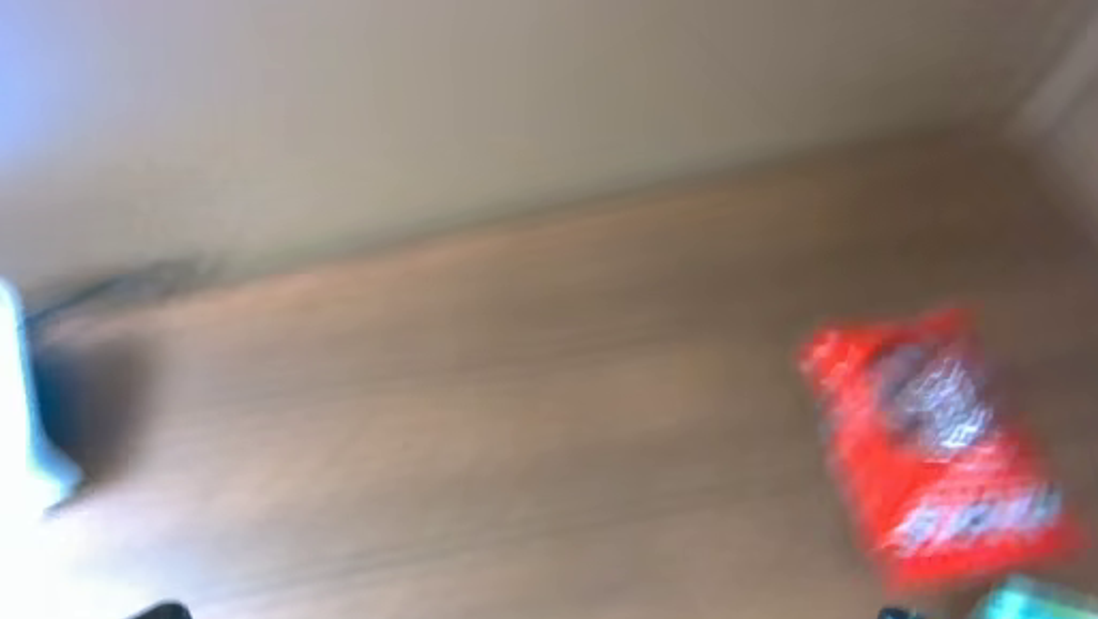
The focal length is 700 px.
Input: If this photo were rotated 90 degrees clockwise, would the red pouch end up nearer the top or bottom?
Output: bottom
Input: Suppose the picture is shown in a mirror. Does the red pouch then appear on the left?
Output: yes
